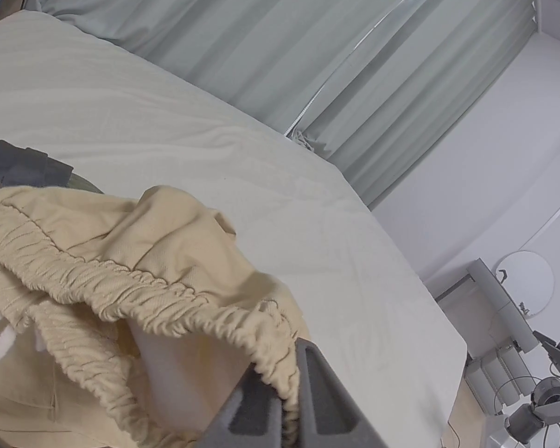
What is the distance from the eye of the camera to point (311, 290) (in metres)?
0.470

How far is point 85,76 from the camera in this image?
426 mm

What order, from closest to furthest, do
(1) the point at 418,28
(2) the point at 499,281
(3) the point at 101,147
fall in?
(3) the point at 101,147, (1) the point at 418,28, (2) the point at 499,281

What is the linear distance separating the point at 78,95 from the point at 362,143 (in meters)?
1.701

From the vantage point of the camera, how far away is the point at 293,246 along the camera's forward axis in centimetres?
53.8

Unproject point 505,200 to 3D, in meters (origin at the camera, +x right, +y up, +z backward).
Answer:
(2.001, 0.192, -1.626)

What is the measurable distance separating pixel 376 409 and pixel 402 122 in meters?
1.834

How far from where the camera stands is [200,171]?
19.56 inches

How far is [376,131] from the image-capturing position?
161.3 cm

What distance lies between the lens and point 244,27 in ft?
2.784

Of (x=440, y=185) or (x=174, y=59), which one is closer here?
(x=174, y=59)

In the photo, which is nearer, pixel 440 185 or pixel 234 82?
pixel 234 82

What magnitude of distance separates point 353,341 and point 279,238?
26.5 centimetres

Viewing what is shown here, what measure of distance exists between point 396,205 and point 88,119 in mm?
2357

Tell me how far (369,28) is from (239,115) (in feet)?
2.782

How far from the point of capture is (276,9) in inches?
32.26

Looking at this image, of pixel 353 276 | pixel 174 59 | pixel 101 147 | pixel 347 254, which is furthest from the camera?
pixel 174 59

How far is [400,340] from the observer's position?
0.551 metres

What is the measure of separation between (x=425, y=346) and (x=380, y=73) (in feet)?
4.572

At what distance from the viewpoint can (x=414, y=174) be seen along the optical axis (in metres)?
2.066

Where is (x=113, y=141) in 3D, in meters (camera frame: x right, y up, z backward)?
(-0.300, 0.147, -0.366)

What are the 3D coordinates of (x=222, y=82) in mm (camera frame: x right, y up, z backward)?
(-278, 675, -1024)
